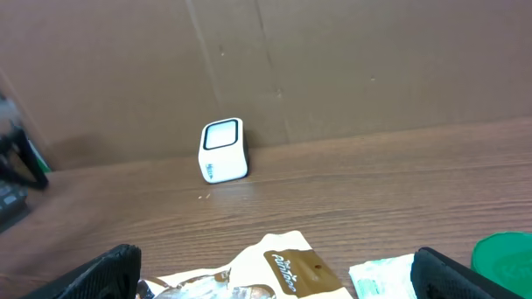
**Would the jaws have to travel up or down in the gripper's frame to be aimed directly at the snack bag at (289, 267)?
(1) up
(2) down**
2

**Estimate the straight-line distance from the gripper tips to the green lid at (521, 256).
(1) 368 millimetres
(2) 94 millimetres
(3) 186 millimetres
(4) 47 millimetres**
3

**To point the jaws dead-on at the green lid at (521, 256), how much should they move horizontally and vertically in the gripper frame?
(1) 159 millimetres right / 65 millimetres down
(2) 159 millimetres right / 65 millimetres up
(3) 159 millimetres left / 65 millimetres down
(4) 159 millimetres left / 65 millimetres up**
1

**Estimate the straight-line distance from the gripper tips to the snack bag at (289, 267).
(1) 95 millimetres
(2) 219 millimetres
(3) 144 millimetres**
2

